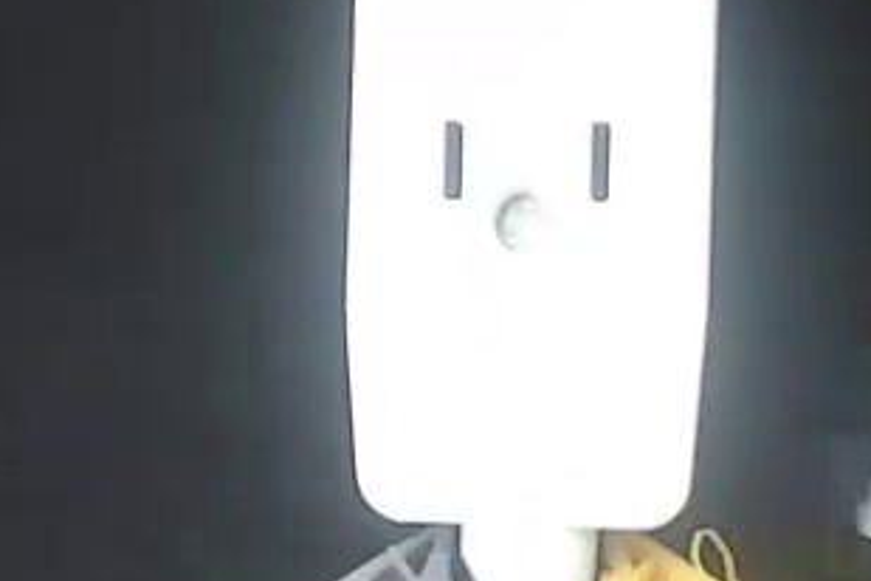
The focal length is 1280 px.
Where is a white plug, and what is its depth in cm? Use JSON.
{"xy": [531, 57], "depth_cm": 11.3}
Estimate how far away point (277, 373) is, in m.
0.27
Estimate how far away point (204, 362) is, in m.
0.27
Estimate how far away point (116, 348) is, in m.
0.27
